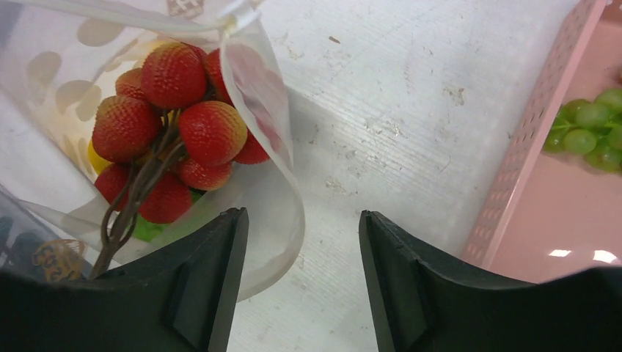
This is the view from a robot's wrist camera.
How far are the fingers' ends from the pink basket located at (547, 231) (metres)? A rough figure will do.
Roughly 0.23 m.

